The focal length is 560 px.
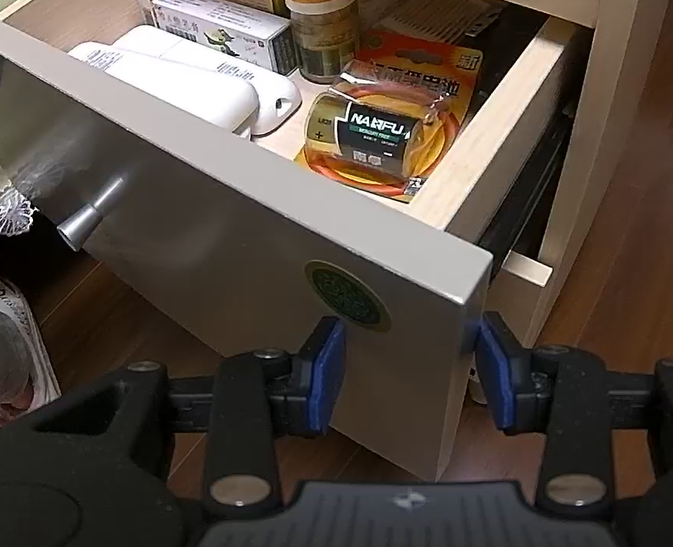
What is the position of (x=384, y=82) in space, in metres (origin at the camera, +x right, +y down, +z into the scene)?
(0.029, -0.119, 0.352)

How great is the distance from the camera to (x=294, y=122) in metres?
0.35

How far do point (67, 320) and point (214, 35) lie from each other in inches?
20.84

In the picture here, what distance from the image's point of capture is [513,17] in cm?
35.2

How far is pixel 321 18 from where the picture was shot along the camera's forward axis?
1.073ft

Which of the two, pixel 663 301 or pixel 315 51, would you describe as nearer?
pixel 315 51

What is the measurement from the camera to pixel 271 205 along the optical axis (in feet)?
0.42

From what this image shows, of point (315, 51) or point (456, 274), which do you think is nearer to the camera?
point (456, 274)

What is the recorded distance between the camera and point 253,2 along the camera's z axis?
36.7 cm

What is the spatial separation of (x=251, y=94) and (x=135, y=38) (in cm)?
15.0

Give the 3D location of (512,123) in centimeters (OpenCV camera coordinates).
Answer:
(6.6, -5.6, 20.8)

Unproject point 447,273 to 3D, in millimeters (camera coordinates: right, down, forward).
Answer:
(21, 0, 112)

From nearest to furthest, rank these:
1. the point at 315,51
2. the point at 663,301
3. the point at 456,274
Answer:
the point at 456,274 < the point at 315,51 < the point at 663,301

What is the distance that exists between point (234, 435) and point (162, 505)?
0.70 inches

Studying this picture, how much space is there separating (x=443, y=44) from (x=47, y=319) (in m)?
0.67

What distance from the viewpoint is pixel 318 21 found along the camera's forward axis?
0.33 meters

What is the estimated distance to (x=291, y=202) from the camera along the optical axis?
0.13m

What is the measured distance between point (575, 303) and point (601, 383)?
2.154 ft

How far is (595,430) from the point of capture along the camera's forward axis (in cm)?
6.9

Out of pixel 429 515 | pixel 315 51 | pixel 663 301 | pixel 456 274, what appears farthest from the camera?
pixel 663 301

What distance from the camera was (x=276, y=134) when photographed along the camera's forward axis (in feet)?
1.14

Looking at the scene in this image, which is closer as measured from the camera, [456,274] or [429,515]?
[429,515]
